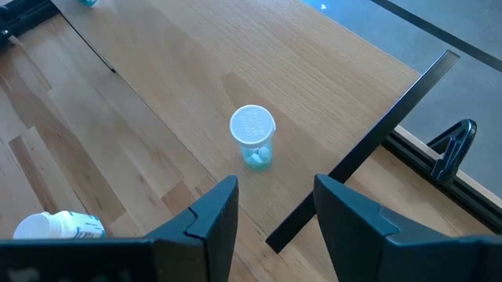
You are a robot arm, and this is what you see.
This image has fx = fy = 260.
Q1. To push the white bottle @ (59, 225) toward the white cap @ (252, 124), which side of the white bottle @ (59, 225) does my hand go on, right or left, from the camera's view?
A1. Left

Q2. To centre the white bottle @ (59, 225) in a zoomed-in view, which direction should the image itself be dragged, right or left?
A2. Right

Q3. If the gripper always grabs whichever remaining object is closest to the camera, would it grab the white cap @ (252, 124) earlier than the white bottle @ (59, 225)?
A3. Yes

